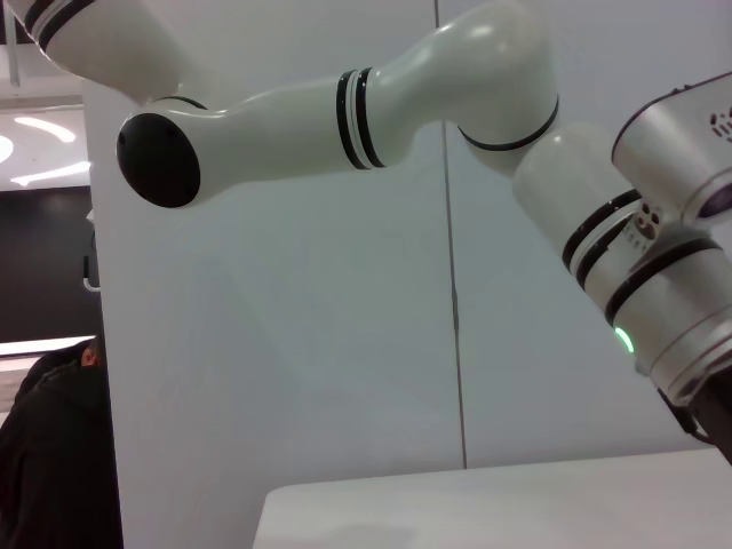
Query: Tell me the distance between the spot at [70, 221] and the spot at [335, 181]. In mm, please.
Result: 3823mm
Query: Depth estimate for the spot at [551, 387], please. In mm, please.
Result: 775mm
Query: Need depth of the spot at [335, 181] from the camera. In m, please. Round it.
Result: 0.74m
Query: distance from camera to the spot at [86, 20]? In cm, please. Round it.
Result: 42cm
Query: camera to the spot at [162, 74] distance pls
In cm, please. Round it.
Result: 44cm
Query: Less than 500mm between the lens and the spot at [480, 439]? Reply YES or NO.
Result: NO
